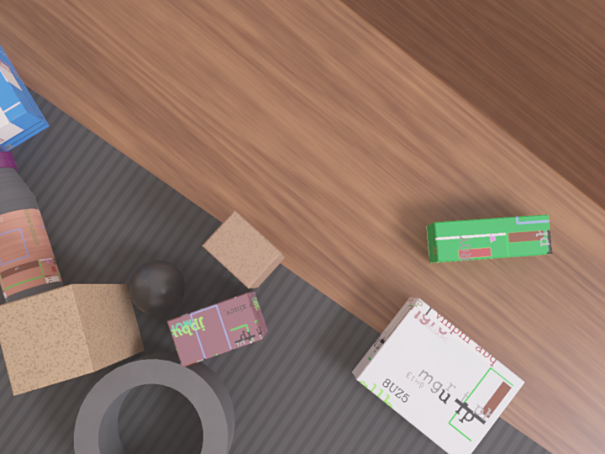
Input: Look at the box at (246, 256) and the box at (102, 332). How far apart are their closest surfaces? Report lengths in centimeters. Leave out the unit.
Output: 7.9
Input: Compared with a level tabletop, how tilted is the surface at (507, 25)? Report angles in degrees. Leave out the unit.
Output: 90
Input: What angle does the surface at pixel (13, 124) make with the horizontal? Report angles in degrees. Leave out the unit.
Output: 89
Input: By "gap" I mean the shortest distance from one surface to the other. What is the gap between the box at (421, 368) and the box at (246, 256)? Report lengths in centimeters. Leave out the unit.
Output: 9.9
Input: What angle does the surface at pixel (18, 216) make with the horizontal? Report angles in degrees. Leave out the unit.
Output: 36
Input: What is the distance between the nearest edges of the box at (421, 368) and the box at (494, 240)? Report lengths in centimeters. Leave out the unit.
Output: 3.2
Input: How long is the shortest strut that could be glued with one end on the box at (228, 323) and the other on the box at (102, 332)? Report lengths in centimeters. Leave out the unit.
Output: 4.0
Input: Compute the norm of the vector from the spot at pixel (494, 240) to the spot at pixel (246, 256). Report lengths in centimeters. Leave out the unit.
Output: 19.3
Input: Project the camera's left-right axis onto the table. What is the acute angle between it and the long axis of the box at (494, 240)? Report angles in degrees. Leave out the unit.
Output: 4
